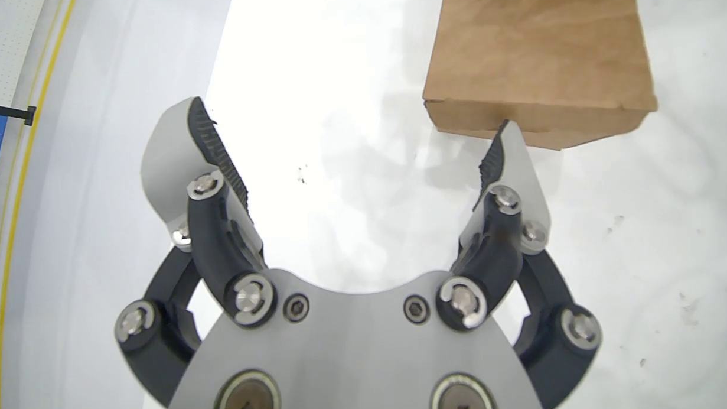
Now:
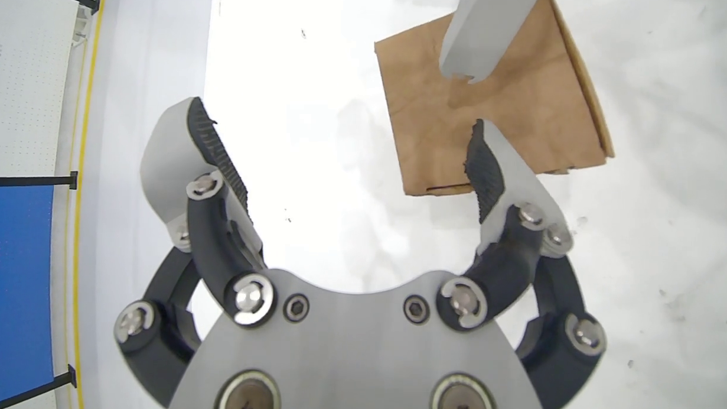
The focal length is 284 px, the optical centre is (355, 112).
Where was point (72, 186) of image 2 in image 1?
[28, 121]
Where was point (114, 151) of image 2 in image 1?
[80, 93]
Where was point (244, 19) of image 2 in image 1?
out of view
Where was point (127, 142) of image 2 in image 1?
[96, 86]
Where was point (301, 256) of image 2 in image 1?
[309, 220]
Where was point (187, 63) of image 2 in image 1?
[178, 16]
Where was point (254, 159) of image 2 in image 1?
[271, 113]
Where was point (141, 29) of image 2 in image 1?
out of view
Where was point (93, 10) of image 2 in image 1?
out of view
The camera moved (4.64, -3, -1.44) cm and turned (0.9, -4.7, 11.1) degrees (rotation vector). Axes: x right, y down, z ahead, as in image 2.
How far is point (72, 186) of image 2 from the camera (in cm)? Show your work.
Same point in image 1: (28, 121)
Lens distortion: too large to triangulate
Estimated depth ≈ 197.7 cm
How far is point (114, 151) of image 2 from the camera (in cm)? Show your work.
Same point in image 1: (80, 93)
Lens distortion: too large to triangulate
Estimated depth ≈ 174.6 cm
